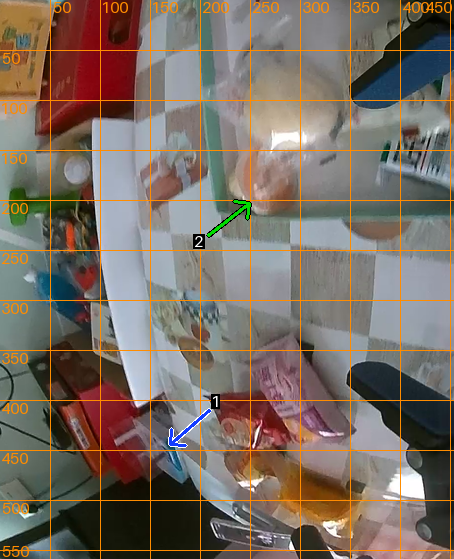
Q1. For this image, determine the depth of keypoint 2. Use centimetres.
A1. 18.7

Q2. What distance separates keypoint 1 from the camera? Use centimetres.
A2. 50.4

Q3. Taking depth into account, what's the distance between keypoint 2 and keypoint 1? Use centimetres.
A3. 49.1

